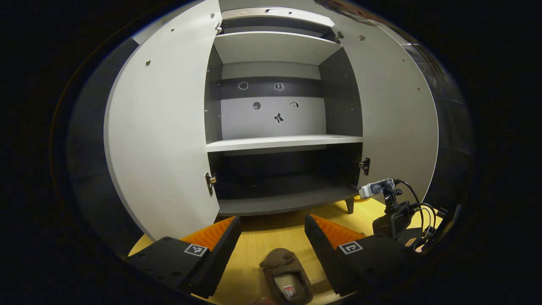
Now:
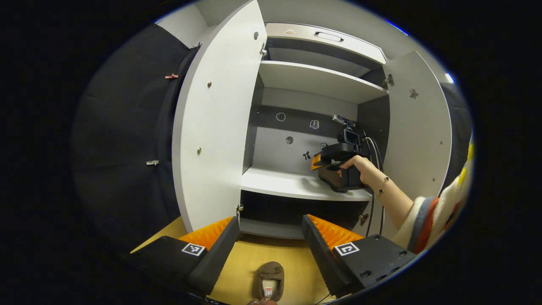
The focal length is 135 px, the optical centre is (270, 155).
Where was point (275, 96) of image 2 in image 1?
[235, 70]
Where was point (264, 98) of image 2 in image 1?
[223, 73]
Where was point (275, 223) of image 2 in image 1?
[263, 194]
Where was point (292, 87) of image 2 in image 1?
[250, 58]
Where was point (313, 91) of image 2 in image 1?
[272, 58]
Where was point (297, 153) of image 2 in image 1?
[267, 117]
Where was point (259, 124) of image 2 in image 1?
[222, 97]
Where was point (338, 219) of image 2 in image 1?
[335, 179]
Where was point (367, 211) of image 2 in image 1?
[365, 155]
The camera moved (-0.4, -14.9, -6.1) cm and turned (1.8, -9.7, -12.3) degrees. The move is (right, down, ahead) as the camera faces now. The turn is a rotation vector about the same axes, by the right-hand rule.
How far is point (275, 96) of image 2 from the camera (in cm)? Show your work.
Match in image 1: (235, 70)
Lens distortion: too large to triangulate
Depth by eye ~ 61.4 cm
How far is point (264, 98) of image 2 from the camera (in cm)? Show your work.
Match in image 1: (223, 73)
Lens distortion: too large to triangulate
Depth by eye ~ 62.0 cm
